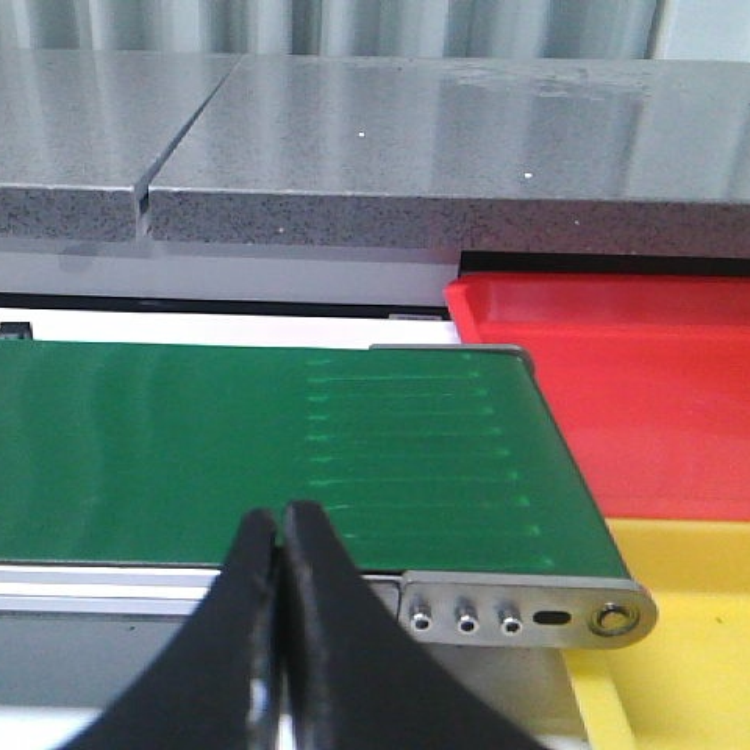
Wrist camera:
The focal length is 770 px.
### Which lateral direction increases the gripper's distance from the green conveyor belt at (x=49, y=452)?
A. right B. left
A

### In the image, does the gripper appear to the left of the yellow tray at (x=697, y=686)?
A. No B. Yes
B

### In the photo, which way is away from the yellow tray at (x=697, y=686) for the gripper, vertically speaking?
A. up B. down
A

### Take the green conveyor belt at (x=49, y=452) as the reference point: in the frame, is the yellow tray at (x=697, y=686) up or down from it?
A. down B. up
A

